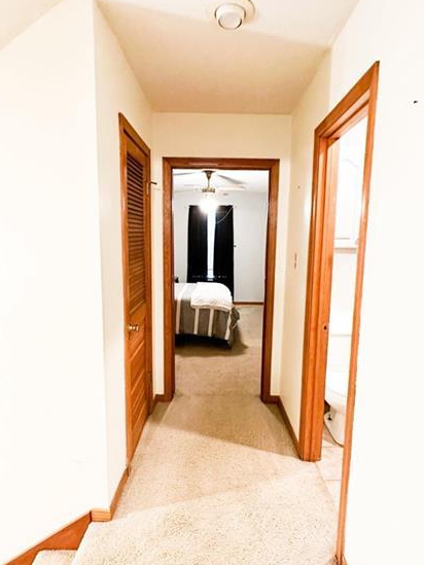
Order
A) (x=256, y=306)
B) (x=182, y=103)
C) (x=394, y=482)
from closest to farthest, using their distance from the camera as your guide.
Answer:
(x=394, y=482) < (x=182, y=103) < (x=256, y=306)

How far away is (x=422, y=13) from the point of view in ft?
3.03

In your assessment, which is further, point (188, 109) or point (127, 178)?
point (188, 109)

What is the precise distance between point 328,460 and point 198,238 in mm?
5304

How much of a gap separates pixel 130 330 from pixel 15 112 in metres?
1.20

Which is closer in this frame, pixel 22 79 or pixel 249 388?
pixel 22 79

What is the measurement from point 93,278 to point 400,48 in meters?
1.40

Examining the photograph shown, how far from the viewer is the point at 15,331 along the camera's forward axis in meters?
1.48

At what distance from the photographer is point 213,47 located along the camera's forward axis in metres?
1.68

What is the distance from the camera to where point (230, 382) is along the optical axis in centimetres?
334

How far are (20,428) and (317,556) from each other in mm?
1484

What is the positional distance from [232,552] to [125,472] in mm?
723

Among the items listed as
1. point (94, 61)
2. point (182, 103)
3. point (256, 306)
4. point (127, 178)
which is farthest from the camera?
point (256, 306)

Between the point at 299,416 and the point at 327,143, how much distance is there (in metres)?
1.68

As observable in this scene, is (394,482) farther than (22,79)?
No

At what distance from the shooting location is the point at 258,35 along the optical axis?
5.15 ft

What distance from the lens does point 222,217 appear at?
693cm

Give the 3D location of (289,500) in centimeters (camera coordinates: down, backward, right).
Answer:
(120, -180, 43)

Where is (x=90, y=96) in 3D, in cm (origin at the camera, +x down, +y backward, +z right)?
(-77, -137, -51)

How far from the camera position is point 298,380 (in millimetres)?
2207

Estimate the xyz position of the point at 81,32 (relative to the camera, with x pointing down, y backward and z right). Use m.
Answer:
(-1.02, -1.35, -0.53)

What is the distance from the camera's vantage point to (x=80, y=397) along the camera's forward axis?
1536mm

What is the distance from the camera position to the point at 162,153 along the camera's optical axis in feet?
8.54
